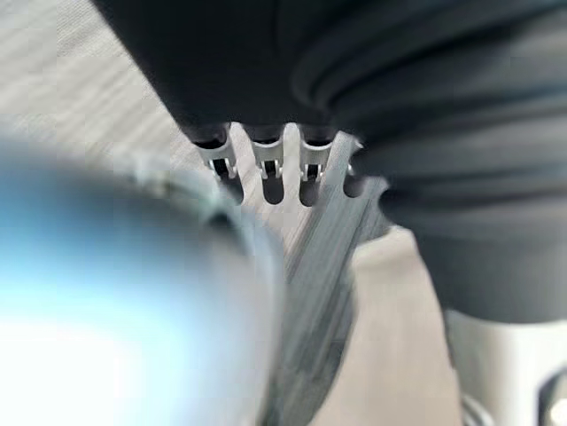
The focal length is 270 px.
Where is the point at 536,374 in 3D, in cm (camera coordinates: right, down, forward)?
(6.1, 3.8, 6.6)

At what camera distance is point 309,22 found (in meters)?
0.053

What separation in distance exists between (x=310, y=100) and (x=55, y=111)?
771 mm

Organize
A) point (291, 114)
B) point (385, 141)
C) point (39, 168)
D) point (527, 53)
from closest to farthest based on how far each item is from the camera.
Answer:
point (527, 53) → point (385, 141) → point (291, 114) → point (39, 168)

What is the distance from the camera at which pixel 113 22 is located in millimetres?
62

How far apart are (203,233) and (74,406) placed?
2.61 inches

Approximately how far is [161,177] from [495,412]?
0.165 m

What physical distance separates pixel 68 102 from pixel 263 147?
2.365 feet

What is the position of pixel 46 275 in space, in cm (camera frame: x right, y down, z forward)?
(-7.8, 1.7, 8.5)

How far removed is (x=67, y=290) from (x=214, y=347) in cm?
5.2

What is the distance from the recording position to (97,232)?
9.7cm

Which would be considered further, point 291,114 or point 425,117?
point 291,114

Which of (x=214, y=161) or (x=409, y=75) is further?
(x=214, y=161)

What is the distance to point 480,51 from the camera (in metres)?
0.045

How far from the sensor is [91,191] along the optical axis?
0.350ft

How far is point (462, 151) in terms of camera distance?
0.052m

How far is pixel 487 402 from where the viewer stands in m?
0.073

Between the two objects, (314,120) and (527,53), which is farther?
(314,120)

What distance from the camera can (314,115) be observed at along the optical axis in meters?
0.088

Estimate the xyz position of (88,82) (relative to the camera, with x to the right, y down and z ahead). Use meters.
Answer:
(-0.483, -0.330, 0.640)

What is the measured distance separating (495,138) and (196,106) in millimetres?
83

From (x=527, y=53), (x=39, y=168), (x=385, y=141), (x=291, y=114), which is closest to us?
(x=527, y=53)

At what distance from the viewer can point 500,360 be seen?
6.7cm
